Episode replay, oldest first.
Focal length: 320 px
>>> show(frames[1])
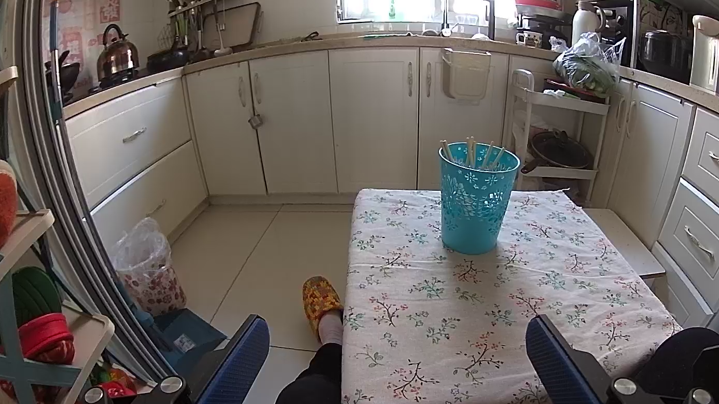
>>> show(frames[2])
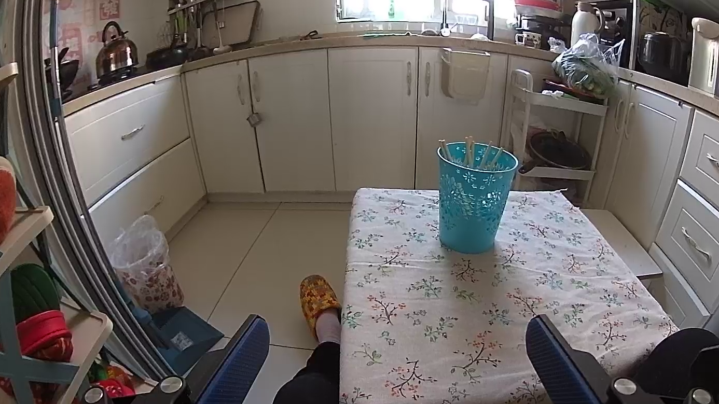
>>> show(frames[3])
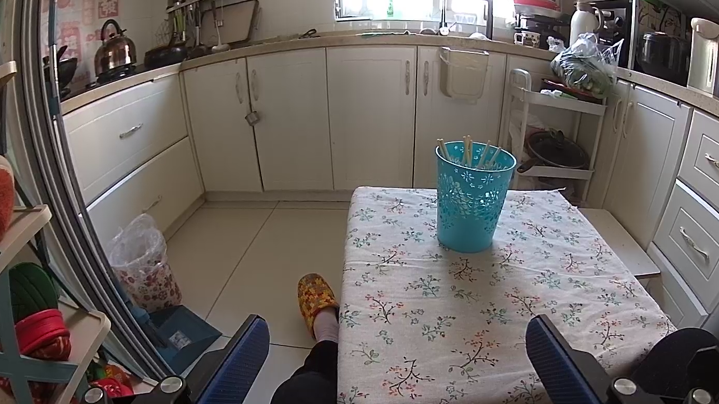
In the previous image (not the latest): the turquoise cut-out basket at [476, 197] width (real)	11.0 cm
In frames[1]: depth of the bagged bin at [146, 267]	76.6 cm
